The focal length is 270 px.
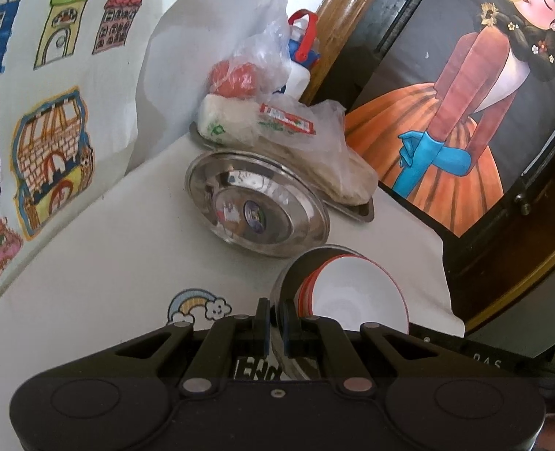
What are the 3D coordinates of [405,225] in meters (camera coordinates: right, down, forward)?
(0.245, -0.003, 0.486)

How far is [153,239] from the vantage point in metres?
0.232

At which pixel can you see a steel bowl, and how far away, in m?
(287,280), 0.169 m

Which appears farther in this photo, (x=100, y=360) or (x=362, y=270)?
(x=362, y=270)

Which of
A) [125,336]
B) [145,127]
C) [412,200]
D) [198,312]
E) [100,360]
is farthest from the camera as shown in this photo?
[412,200]

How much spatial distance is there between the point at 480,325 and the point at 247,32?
1092mm

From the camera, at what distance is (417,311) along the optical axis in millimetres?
329

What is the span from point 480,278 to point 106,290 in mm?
1118

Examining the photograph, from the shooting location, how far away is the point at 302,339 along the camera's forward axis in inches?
3.86

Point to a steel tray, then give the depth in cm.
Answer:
(359,209), 41.9 cm

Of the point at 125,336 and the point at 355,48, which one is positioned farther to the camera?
the point at 355,48

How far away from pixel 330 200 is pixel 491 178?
718mm

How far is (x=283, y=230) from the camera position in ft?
0.989

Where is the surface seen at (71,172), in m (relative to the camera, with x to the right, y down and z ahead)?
(-0.164, -0.045, 0.171)

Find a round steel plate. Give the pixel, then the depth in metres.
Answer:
(257, 204), 0.317 metres

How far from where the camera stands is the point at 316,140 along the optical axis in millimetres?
374

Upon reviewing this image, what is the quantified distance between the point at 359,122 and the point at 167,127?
578 millimetres

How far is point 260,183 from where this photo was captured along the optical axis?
1.102 ft

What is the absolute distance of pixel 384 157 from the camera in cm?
77.1

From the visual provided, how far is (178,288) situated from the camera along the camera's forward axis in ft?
0.697
